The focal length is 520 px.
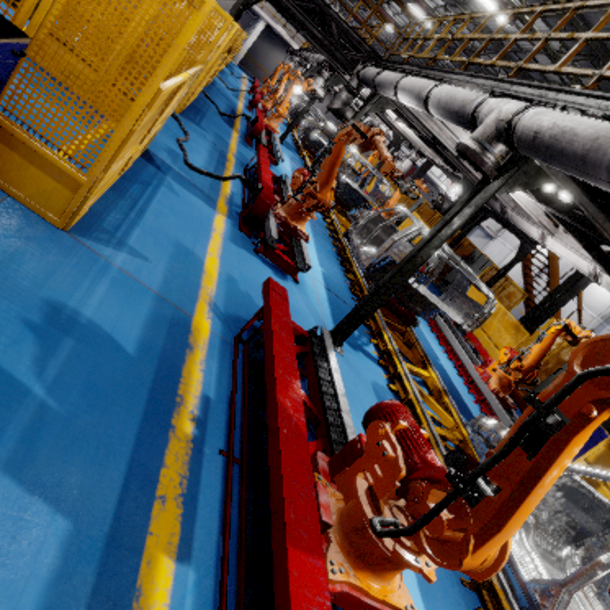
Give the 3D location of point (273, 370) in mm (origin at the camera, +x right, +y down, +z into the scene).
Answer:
(-248, 500, 3958)

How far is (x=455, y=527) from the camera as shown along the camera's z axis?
267cm

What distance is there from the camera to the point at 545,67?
7.19 meters

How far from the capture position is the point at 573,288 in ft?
54.1

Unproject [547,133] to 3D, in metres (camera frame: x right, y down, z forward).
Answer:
(2.24, -1.60, 5.07)

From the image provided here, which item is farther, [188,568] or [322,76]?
[322,76]

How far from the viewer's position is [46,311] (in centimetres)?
354

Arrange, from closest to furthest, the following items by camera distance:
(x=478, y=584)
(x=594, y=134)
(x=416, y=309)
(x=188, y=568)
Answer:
(x=188, y=568) < (x=594, y=134) < (x=478, y=584) < (x=416, y=309)

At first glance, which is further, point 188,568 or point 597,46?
point 597,46

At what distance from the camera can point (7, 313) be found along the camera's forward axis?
128 inches

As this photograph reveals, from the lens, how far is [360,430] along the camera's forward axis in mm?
5832

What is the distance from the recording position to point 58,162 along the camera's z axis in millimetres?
4214

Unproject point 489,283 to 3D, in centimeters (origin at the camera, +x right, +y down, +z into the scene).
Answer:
(635, -72, 1862)

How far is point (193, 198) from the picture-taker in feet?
25.7

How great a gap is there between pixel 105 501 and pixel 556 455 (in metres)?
2.28

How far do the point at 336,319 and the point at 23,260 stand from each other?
529 cm

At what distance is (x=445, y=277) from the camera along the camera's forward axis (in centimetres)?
2272

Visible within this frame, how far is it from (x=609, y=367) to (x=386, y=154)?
6.29 m

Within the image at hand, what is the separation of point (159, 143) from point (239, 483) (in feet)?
22.3

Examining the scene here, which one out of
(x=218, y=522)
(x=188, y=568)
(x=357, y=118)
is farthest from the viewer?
(x=357, y=118)

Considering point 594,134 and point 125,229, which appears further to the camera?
point 125,229

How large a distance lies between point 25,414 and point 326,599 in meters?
1.85

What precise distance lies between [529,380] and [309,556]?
919 centimetres
